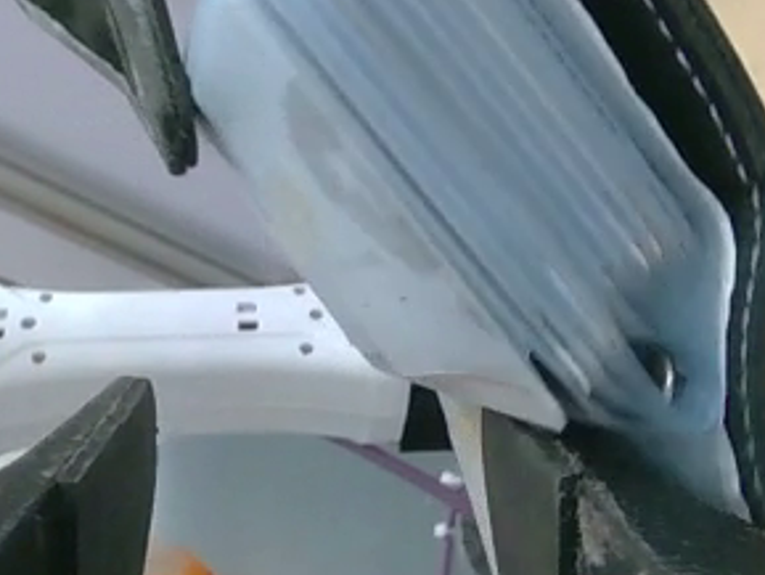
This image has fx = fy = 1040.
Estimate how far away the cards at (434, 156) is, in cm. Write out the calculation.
Actual size ≈ 4.1 cm
Opposite edges: (287, 258), (606, 39)
Size in pixels = √((606 − 287)² + (258 − 39)²) = 387 px
Depth = focal length × actual size / size in pixels = 1040 × 4.1 / 387 = 11.0 cm
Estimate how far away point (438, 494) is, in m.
0.612
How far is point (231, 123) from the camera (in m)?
0.110
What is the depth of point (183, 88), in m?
0.145
